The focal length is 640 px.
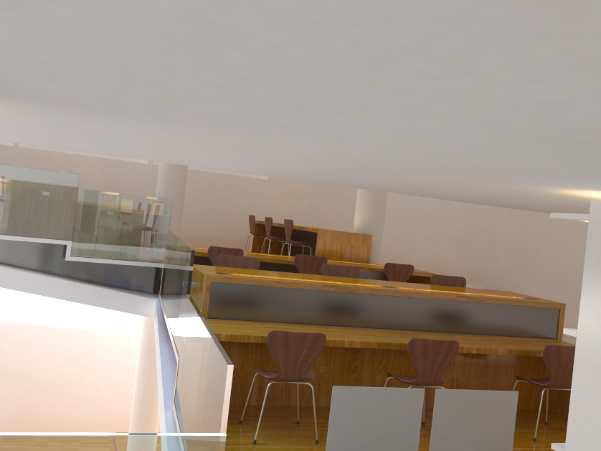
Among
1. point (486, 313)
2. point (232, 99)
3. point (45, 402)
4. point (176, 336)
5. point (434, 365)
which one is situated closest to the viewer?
point (232, 99)

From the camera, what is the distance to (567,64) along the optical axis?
0.61 m

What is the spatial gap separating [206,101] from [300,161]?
2.92 ft

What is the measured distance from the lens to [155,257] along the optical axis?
7.52 meters

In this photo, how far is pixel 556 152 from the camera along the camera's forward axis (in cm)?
117

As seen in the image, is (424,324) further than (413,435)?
Yes

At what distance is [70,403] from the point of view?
10771 millimetres

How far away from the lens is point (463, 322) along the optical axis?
5.29 meters

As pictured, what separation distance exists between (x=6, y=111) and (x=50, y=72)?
2.01ft

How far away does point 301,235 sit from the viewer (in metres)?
11.0

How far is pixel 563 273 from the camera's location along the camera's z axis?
762 centimetres

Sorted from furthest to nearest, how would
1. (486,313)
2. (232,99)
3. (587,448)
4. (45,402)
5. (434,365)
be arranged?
1. (45,402)
2. (486,313)
3. (434,365)
4. (587,448)
5. (232,99)

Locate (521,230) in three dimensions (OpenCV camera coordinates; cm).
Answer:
(288, 6, 839)

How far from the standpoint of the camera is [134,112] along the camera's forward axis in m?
1.23

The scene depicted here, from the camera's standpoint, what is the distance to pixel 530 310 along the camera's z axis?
18.1 ft

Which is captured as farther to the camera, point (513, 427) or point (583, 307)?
point (513, 427)

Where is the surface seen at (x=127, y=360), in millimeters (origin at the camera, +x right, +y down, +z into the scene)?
(-3019, 2354, 11051)

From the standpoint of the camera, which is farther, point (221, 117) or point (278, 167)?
point (278, 167)

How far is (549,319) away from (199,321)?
11.0 feet

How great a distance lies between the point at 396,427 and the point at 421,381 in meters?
1.42

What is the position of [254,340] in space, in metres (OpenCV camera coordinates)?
(-0.30, 0.74, 4.14)

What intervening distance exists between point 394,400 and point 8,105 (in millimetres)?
2172

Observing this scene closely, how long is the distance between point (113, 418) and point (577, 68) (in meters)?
11.5
